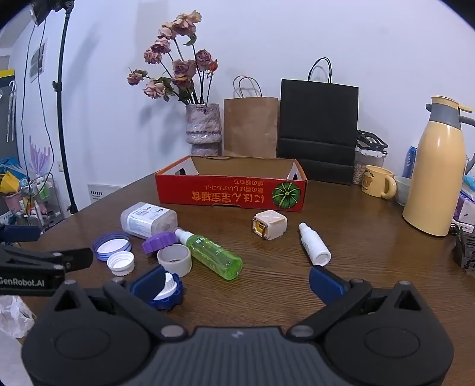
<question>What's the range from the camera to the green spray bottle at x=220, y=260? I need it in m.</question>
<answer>About 0.267 metres.</answer>
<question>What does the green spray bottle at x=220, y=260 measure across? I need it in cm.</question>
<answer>About 3.2 centimetres.</answer>
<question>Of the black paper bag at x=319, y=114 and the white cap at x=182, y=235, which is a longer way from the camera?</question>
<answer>The black paper bag.</answer>
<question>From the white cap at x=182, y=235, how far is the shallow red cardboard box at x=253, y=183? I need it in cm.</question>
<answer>About 19.0 centimetres.</answer>
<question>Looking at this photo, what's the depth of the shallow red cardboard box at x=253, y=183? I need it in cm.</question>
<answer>About 44.3 centimetres.</answer>
